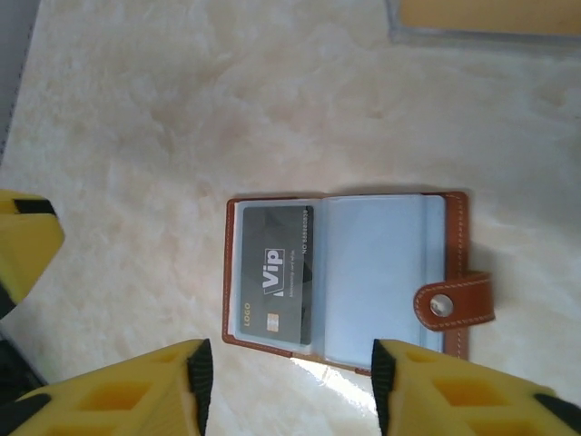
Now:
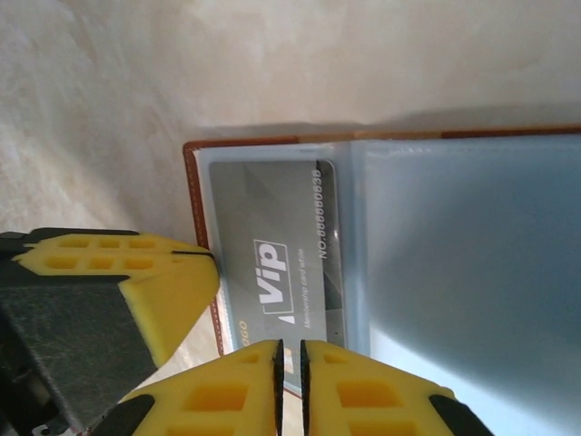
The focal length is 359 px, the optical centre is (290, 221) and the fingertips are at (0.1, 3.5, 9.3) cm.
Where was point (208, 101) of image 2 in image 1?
[247, 180]
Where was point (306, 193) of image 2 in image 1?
[300, 221]
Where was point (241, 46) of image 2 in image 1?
[271, 156]
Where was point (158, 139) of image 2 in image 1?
[206, 199]
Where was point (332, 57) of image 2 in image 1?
[316, 165]
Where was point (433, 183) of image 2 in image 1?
[357, 213]
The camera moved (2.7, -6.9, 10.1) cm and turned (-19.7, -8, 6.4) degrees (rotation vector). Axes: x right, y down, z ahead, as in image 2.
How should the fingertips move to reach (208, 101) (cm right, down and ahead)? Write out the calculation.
Same point in image 1: (247, 180)
Lens distortion: small
Corrected for the turn = (247, 180) rotated by (19.7, 8, -6.4) degrees = (284, 48)
Parallax in x = 284 - 208 = 76 px
Pixels from centre = 284 - 290 = -6 px
Depth = (focal length * move right - pixels from centre * move ahead) / parallax = (359 * 2.7 - (-6) * 10.1) / 76 = (969.3 - (-60.6)) / 76 = 1029.9 / 76 = 13.6 cm
Right of the camera = (x - centre x) * depth / focal length = (208 - 290) * 13.6 / 359 = -3.1 cm
Down from the camera = (y - centre y) * depth / focal length = (101 - 221) * 13.6 / 359 = -4.5 cm
From the fingertips = (right, down, depth) - fingertips = (-3.1, -4.5, 13.6) - (0.1, 3.5, 9.3) = (-3.2, -8.0, 4.3) cm
Between the fingers? no
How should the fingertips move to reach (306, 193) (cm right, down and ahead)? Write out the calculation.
Same point in image 1: (300, 221)
Lens distortion: small
Corrected for the turn = (300, 221) rotated by (19.7, 8, -6.4) degrees = (346, 87)
Parallax in y = 87 - 193 = -106 px
Pixels from centre = 87 - 221 = -134 px
Depth = (focal length * move down - pixels from centre * move ahead) / parallax = (359 * (-6.9) - (-134) * 10.1) / (-106) = (-2477.1 - (-1353.4)) / (-106) = -1123.7 / (-106) = 10.6 cm
Right of the camera = (x - centre x) * depth / focal length = (306 - 290) * 10.6 / 359 = 0.5 cm
Down from the camera = (y - centre y) * depth / focal length = (193 - 221) * 10.6 / 359 = -0.8 cm
From the fingertips = (right, down, depth) - fingertips = (0.5, -0.8, 10.6) - (0.1, 3.5, 9.3) = (0.4, -4.3, 1.3) cm
Between the fingers? no
